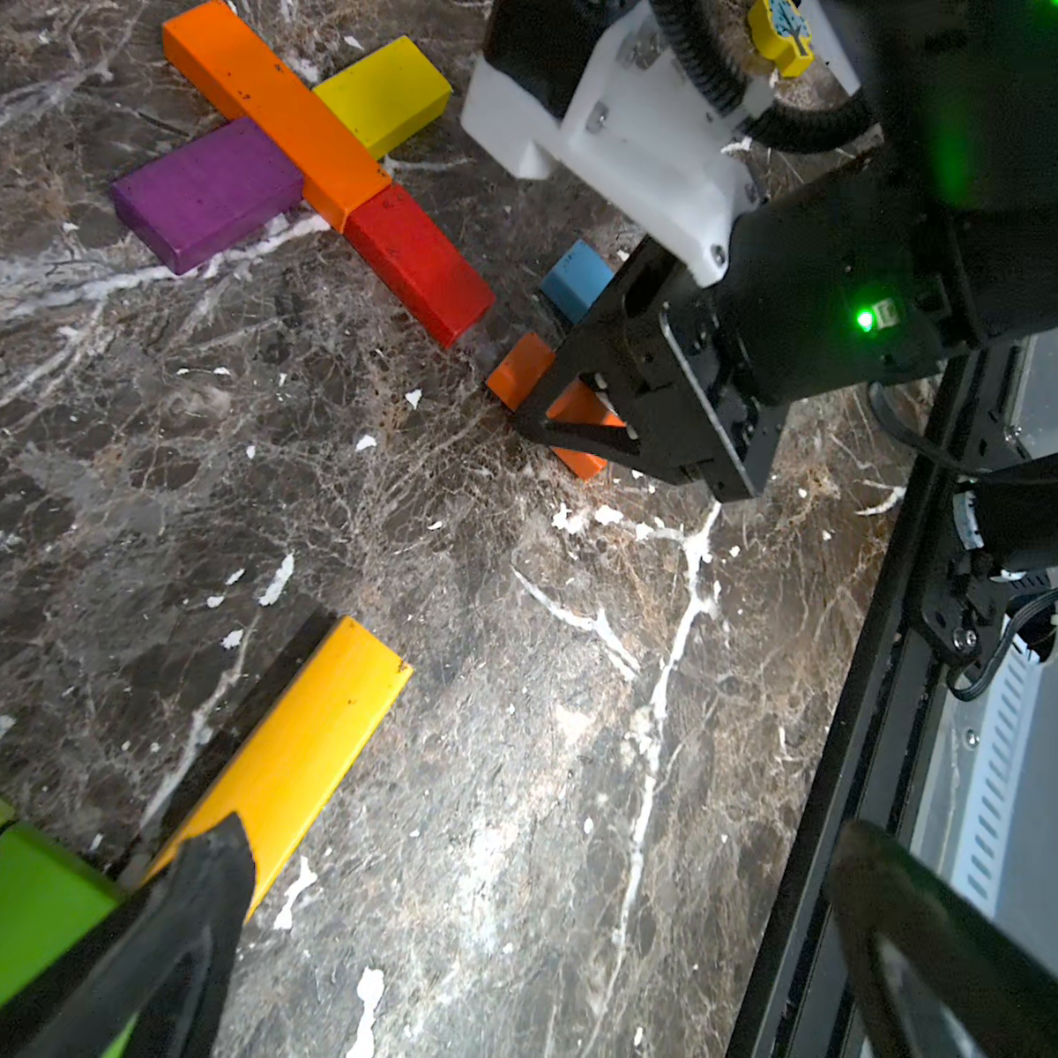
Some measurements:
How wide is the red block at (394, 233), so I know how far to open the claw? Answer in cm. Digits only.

3.1

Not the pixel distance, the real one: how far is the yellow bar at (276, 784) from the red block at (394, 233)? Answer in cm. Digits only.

19.4

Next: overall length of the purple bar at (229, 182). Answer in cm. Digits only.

6.1

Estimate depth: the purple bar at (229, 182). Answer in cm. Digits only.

21.6

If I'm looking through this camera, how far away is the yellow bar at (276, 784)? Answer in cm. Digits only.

17.7

